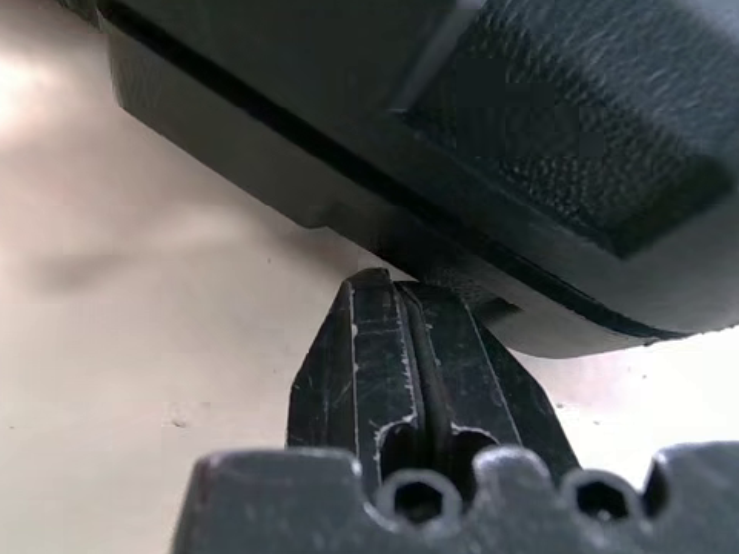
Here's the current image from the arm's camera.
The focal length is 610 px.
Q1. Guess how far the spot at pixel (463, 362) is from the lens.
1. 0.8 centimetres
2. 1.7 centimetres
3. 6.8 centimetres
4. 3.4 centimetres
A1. 3. 6.8 centimetres

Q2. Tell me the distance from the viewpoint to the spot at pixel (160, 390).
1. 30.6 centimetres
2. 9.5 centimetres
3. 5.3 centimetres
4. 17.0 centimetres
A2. 2. 9.5 centimetres

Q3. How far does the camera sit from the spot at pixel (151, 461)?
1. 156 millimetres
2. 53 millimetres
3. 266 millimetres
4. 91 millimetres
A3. 4. 91 millimetres

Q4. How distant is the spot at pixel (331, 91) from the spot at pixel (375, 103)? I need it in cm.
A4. 0.5 centimetres

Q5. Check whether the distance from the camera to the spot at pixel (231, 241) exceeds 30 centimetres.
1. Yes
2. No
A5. 2. No

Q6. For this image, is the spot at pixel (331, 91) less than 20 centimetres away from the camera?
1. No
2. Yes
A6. 2. Yes

